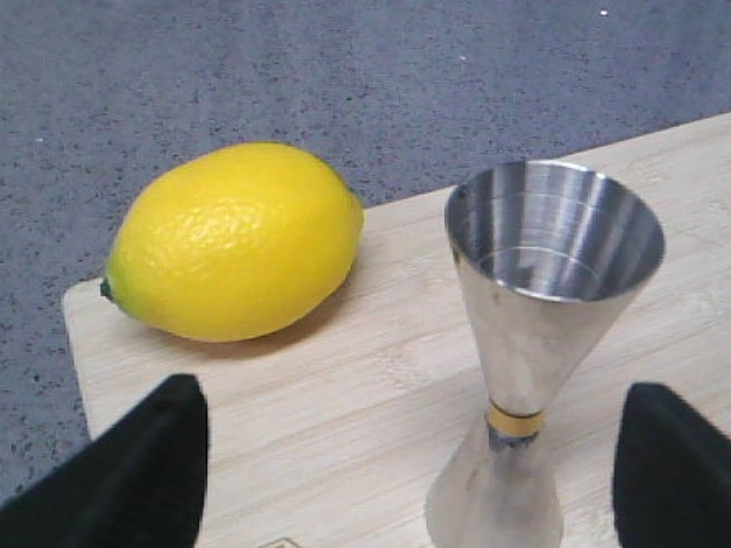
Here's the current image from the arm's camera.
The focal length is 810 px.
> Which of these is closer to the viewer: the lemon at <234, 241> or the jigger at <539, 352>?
jigger
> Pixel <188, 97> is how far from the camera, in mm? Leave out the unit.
458
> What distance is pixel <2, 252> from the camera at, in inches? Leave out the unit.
14.3
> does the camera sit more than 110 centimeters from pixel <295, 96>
No
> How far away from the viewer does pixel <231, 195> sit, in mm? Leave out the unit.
265
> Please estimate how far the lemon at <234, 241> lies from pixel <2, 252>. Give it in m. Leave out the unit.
0.152
